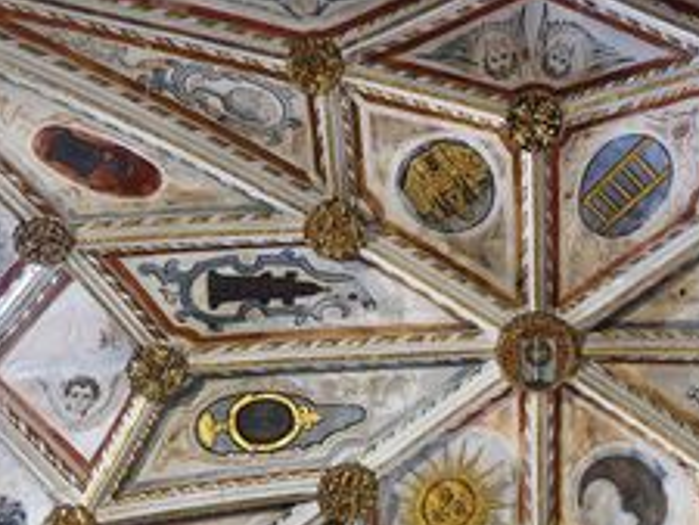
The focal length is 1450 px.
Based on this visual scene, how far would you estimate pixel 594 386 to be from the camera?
36.8ft

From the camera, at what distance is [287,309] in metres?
11.3

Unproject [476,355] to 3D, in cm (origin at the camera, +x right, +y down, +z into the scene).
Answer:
(99, 72, 1133)

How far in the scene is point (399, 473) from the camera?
11.6m

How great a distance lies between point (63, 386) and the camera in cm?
1122

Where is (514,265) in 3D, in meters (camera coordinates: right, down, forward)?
(1.26, 0.02, 11.15)

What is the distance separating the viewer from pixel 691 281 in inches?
428

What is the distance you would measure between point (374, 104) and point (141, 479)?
3409 millimetres

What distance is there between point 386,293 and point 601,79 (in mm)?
2349

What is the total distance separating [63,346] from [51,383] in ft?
0.97

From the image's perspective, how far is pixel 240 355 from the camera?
11.4m

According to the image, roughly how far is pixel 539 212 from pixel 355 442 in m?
2.40

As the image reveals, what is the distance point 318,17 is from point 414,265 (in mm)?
2049

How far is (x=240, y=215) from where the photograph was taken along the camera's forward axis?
1085cm

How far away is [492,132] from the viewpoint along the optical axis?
34.6 ft

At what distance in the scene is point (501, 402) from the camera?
451 inches

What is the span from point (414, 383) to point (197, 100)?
279cm

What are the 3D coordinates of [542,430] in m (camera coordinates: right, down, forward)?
(1.51, 1.32, 11.39)
